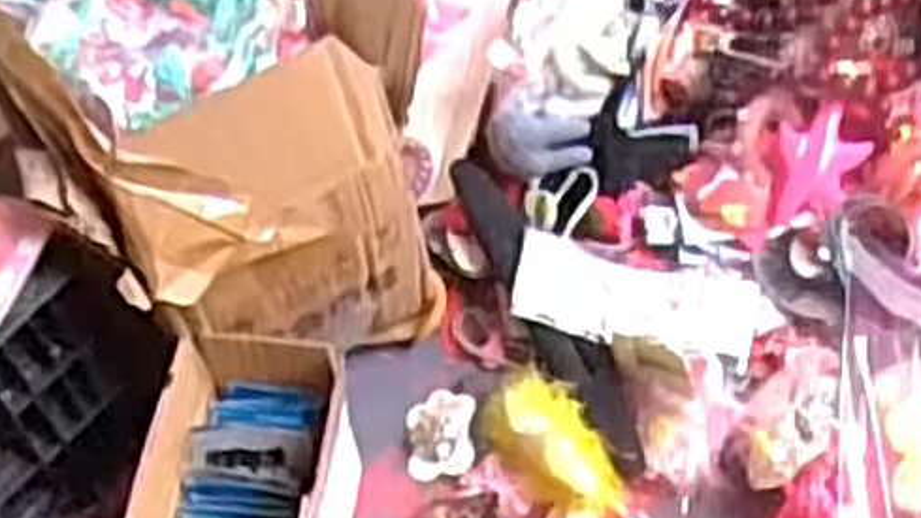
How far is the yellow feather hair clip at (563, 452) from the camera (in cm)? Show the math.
Opposite edges: (509, 377), (624, 516)
Real size: about 10.5 cm
Apparent size = sqrt((624 - 509)^2 + (516 - 377)^2) = 180 px
Focal length: about 1400 px
Distance = focal length * real size / apparent size = 1400 * 10.5 / 180 = 81.7 cm
